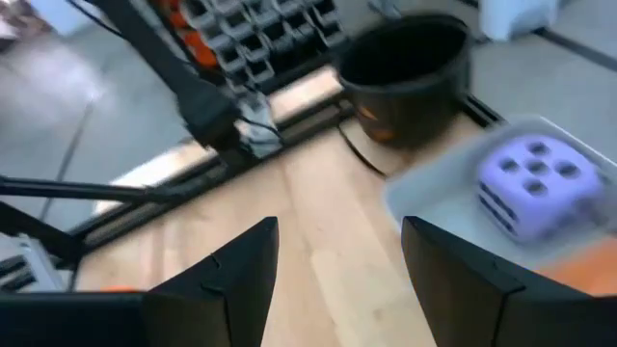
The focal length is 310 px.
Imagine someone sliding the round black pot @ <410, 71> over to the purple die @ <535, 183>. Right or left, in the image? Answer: right
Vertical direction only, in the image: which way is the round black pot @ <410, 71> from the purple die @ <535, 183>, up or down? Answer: up
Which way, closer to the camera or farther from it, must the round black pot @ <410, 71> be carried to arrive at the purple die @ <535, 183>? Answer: closer
